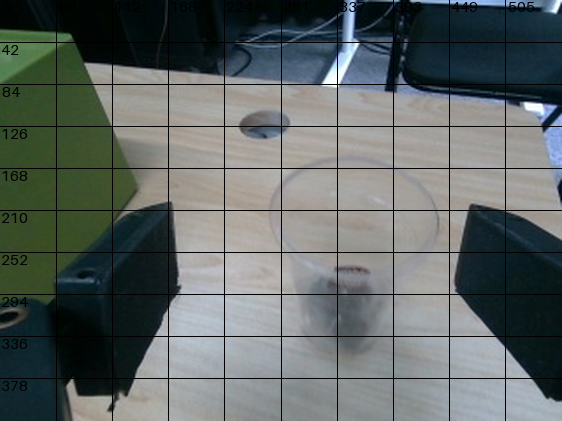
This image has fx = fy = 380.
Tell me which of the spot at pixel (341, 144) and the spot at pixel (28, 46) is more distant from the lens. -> The spot at pixel (341, 144).
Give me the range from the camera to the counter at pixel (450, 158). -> 32 cm.
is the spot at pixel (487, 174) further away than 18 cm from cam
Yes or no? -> Yes.
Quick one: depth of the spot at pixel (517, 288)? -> 8 cm.
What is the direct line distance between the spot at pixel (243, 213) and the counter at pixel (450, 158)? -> 18 cm.
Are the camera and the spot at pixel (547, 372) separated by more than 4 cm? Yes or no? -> Yes.
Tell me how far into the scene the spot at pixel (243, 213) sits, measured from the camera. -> 29 cm.
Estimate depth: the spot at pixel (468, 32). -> 87 cm.
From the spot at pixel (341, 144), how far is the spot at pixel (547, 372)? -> 29 cm.
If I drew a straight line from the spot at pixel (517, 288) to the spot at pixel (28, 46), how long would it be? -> 28 cm.
